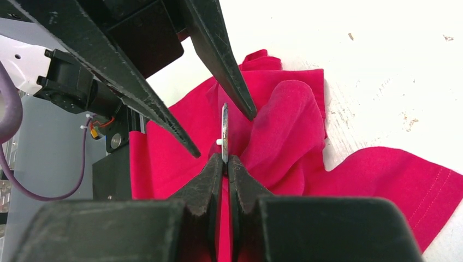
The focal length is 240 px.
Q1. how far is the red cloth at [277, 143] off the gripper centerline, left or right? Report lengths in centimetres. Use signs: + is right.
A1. +4.1

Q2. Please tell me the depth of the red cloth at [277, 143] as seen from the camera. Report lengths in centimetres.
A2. 19.0

